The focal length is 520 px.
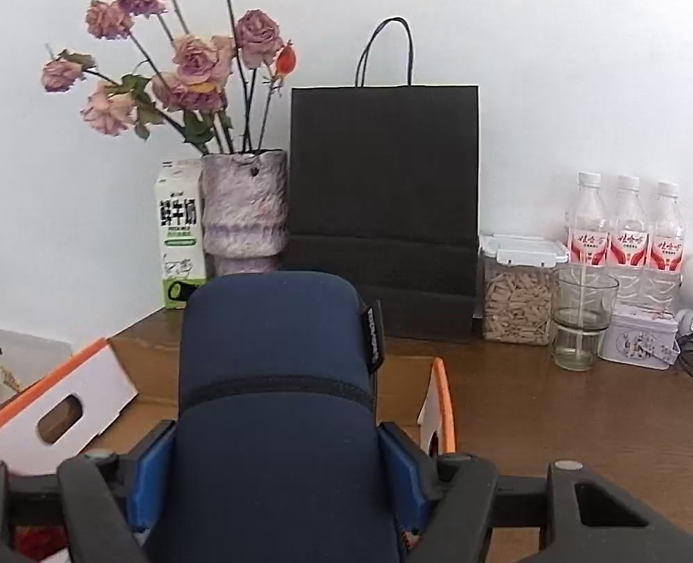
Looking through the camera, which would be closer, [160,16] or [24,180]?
[160,16]

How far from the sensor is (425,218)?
645mm

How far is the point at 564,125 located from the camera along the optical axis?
2.199 feet

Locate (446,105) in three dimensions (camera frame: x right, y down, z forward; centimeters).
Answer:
(12.6, -21.5, 60.3)

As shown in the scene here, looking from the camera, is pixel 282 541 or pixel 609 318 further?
pixel 609 318

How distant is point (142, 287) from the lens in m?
0.93

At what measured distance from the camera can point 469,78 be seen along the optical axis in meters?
0.69

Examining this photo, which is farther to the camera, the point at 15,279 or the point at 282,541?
the point at 15,279

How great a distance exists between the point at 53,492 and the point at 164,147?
0.85 meters

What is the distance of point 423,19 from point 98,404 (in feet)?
2.16

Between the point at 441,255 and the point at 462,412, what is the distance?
0.729 ft

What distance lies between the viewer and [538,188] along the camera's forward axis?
2.306 feet

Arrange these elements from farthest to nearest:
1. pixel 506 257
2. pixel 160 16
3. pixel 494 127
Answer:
pixel 160 16 → pixel 494 127 → pixel 506 257

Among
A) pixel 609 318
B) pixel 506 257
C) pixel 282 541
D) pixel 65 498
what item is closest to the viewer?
pixel 65 498

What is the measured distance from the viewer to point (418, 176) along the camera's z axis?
25.09 inches

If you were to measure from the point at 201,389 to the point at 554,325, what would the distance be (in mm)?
559

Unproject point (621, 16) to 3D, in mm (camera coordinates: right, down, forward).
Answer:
(410, -384, 602)

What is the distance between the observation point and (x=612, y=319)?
59.1 centimetres

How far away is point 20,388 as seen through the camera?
1101 millimetres

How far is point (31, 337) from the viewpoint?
1.05 meters

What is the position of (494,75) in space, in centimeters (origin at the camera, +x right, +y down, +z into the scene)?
(21.7, -29.4, 67.9)

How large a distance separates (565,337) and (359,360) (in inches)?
20.46

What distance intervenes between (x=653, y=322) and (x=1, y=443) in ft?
2.30
